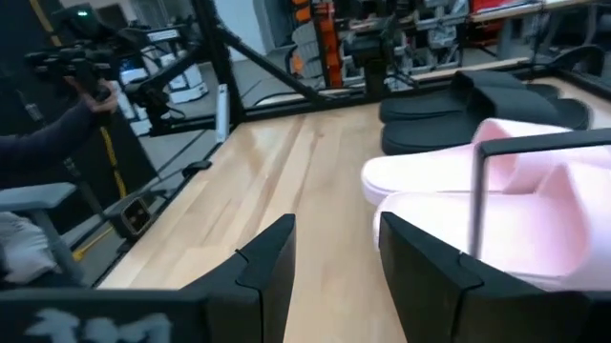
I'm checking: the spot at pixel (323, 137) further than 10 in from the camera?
Yes.

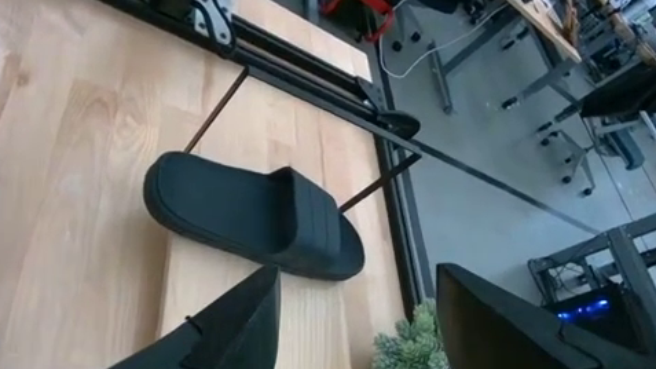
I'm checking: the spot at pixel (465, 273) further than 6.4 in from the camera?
No.

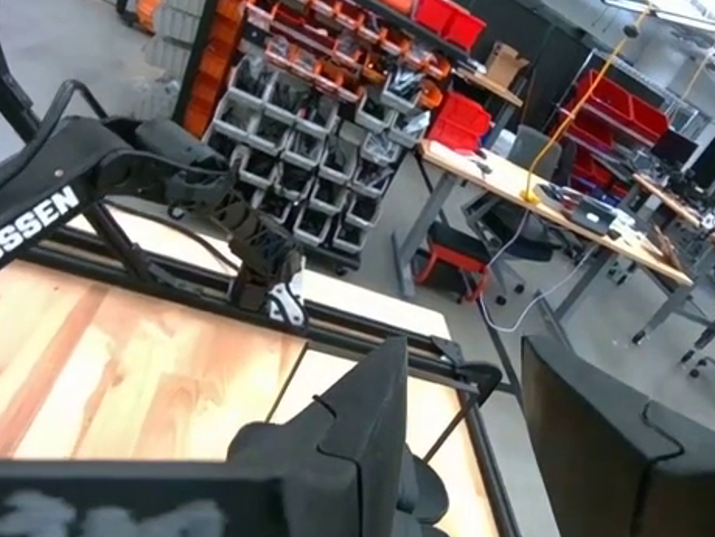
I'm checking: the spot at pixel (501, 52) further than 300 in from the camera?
No.

